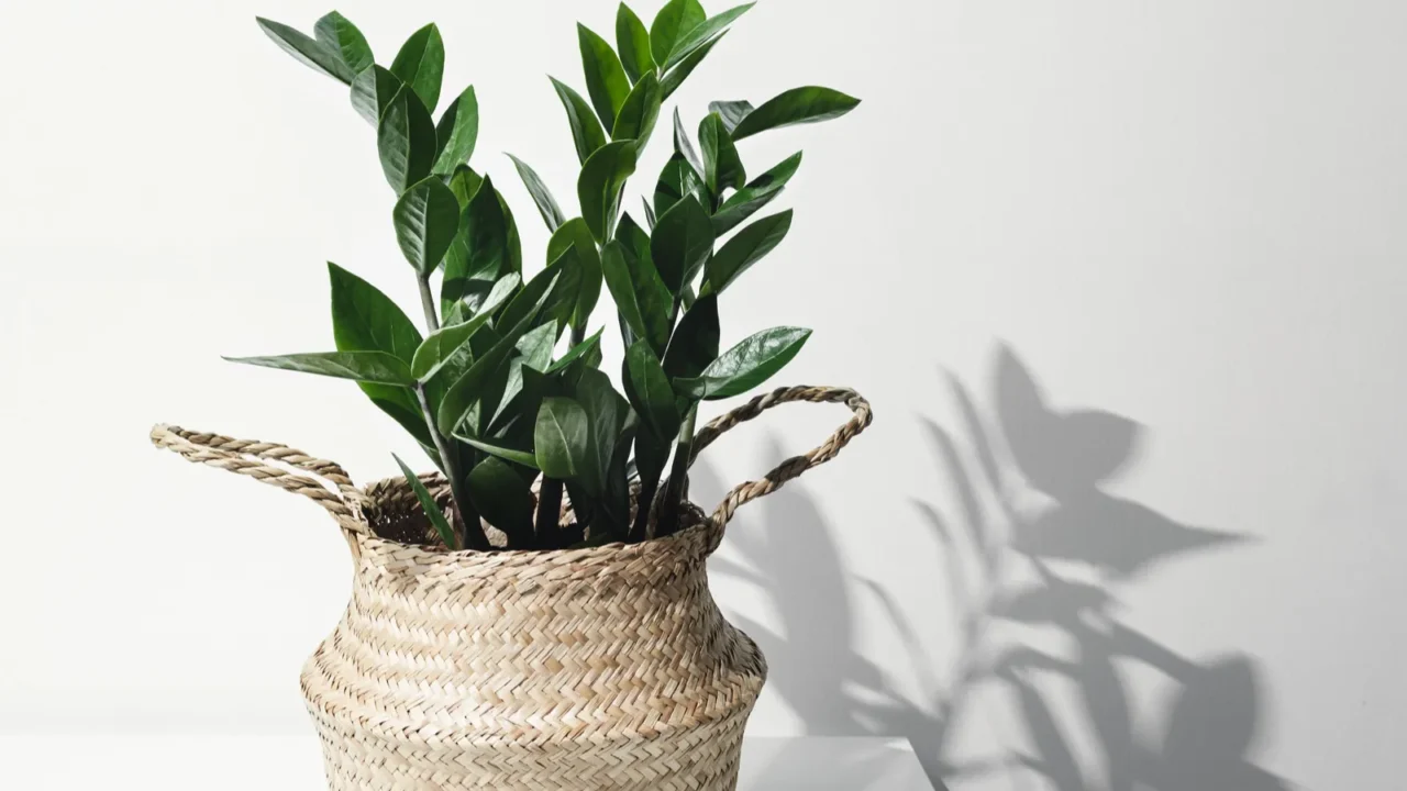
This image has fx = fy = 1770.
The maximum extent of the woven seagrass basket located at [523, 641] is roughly 35.4 centimetres.
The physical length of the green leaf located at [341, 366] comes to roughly 9.3 centimetres.
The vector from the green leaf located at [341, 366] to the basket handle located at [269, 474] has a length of 10.5 centimetres.
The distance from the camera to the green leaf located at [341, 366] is 88.5 centimetres.
